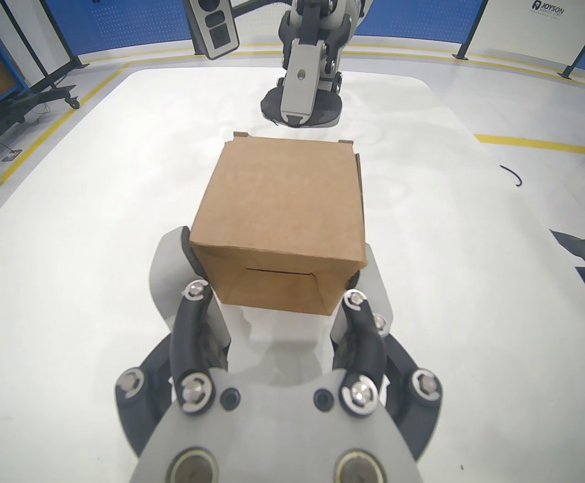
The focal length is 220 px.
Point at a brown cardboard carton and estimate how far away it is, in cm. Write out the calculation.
Location: (277, 233)
Edge pixels: (195, 216), (363, 230)
Size in pixels = √((363 - 195)² + (230 - 216)²) = 169 px
Actual size ≈ 7.9 cm
Distance from the camera = focal length × actual size / size in pixels = 220 × 7.9 / 169 = 10.3 cm
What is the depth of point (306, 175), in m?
0.121
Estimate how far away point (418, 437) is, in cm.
5.7
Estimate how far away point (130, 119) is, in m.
0.314
